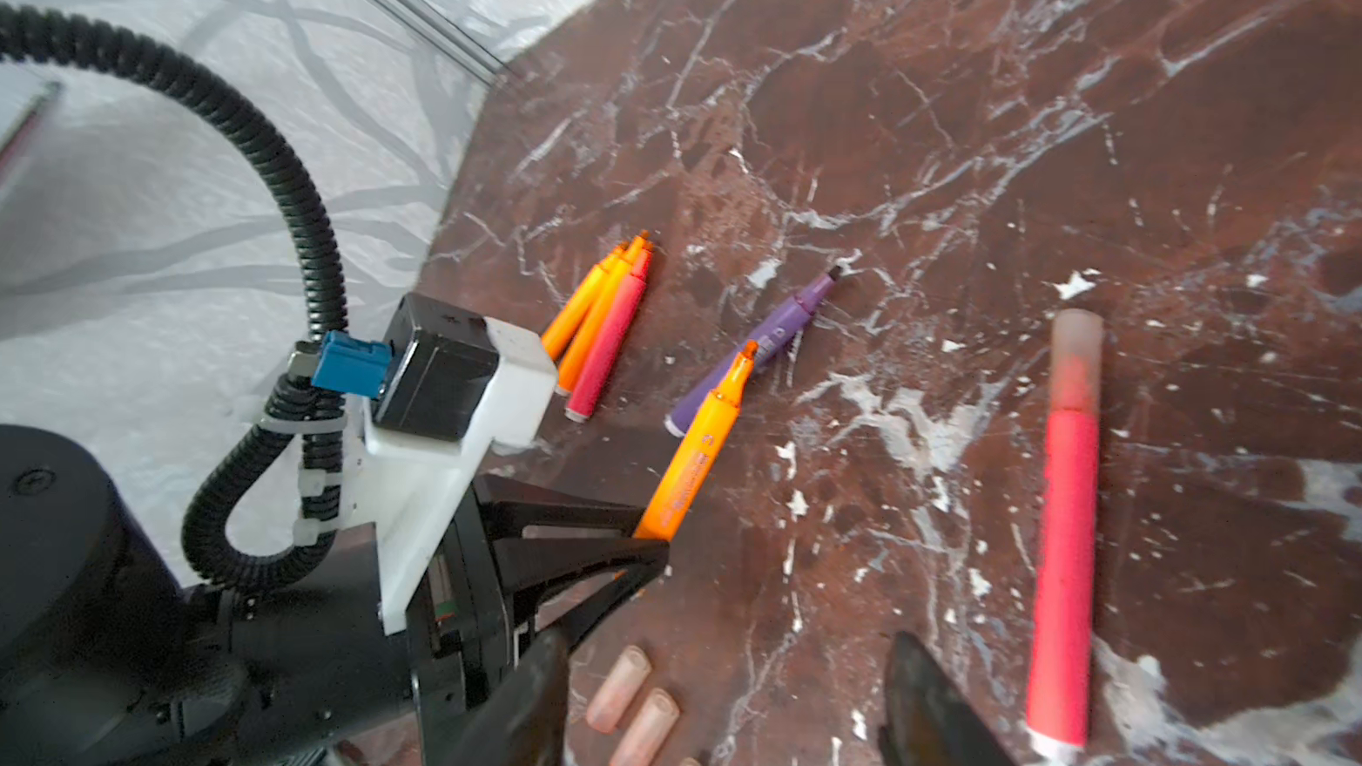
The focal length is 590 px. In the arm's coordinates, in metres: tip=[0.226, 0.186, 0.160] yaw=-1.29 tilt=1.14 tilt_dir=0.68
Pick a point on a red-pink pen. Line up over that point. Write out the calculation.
Red-pink pen: at (1056, 703)
Going straight down, the gripper lands at: (1008, 668)
Error right in the picture ≈ 0.015 m
Error up in the picture ≈ -0.009 m
Picture right, in the arm's axes = (cos(yaw), sin(yaw)) = (cos(-1.29), sin(-1.29)) = (0.277, -0.961)
Picture up, in the arm's axes = (-sin(yaw), cos(yaw)) = (0.961, 0.277)
Move = error right · picture right + error up · picture up = 0.015 · (0.277, -0.961) + (-0.009) · (0.961, 0.277) = (-0.004, -0.017) m
Target = tip + move = (0.226, 0.186) + (-0.004, -0.017) = (0.222, 0.169) m
Length of the move = √((-0.004)² + (-0.017)²) = 0.017 m
Already lined up (within 0.02 m)? 0.017 < 0.02, so yes
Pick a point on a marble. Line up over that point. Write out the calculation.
Marble: at (1167, 53)
Going straight down, the gripper lands at: (1008, 668)
Error right in the picture ≈ 0.110 m
Error up in the picture ≈ 0.200 m
Picture right, in the arm's axes = (cos(yaw), sin(yaw)) = (cos(-1.29), sin(-1.29)) = (0.277, -0.961)
Picture up, in the arm's axes = (-sin(yaw), cos(yaw)) = (0.961, 0.277)
Move = error right · picture right + error up · picture up = 0.110 · (0.277, -0.961) + 0.200 · (0.961, 0.277) = (0.223, -0.050) m
Target = tip + move = (0.226, 0.186) + (0.223, -0.050) = (0.449, 0.136) m
Length of the move = √(0.223² + (-0.050)²) = 0.229 m
Already lined up (within 0.02 m)? 0.229 ≥ 0.02, so no
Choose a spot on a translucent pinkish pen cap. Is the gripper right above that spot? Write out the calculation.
Translucent pinkish pen cap: at (1080, 329)
Going straight down, the gripper lands at: (1008, 668)
Error right in the picture ≈ 0.052 m
Error up in the picture ≈ 0.098 m
Picture right, in the arm's axes = (cos(yaw), sin(yaw)) = (cos(-1.29), sin(-1.29)) = (0.277, -0.961)
Picture up, in the arm's axes = (-sin(yaw), cos(yaw)) = (0.961, 0.277)
Move = error right · picture right + error up · picture up = 0.052 · (0.277, -0.961) + 0.098 · (0.961, 0.277) = (0.109, -0.023) m
Target = tip + move = (0.226, 0.186) + (0.109, -0.023) = (0.335, 0.163) m
Length of the move = √(0.109² + (-0.023)²) = 0.111 m
Lined up (within 0.02 m)? 0.111 ≥ 0.02, so no
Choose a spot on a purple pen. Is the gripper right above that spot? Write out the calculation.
Purple pen: at (795, 311)
Going straight down, the gripper lands at: (1008, 668)
Error right in the picture ≈ -0.063 m
Error up in the picture ≈ 0.148 m
Picture right, in the arm's axes = (cos(yaw), sin(yaw)) = (cos(-1.29), sin(-1.29)) = (0.277, -0.961)
Picture up, in the arm's axes = (-sin(yaw), cos(yaw)) = (0.961, 0.277)
Move = error right · picture right + error up · picture up = -0.063 · (0.277, -0.961) + 0.148 · (0.961, 0.277) = (0.125, 0.102) m
Target = tip + move = (0.226, 0.186) + (0.125, 0.102) = (0.351, 0.288) m
Length of the move = √(0.125² + 0.102²) = 0.161 m
Lined up (within 0.02 m)? 0.161 ≥ 0.02, so no
